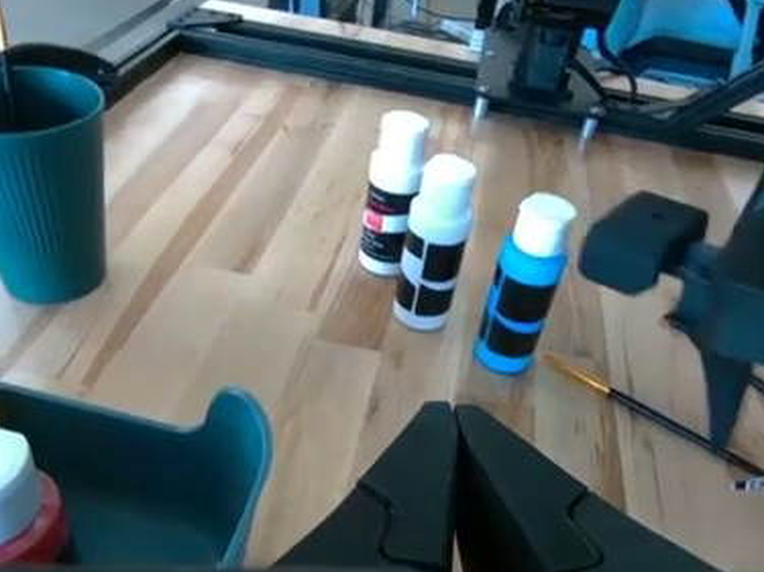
Input: One person says the blue bottle at (x=534, y=253) is left of the teal cup in the camera view; another says right. Which word did the correct person use: left or right?
[A] left [B] right
Output: [B]
Input: Where would you grab the blue bottle at (x=534, y=253), its right or left side, to pull it in toward the middle of the image?
[A] right [B] left
Output: [B]
Input: If y coordinates were measured upward from the bottom edge of the photo, which of the teal cup or the blue bottle at (x=534, y=253) would have the smaller y?
[A] the teal cup [B] the blue bottle
Output: [B]
Input: Suppose the teal cup gets bumped leftward in the photo. Does that move it toward the centre?
[A] no [B] yes
Output: [A]
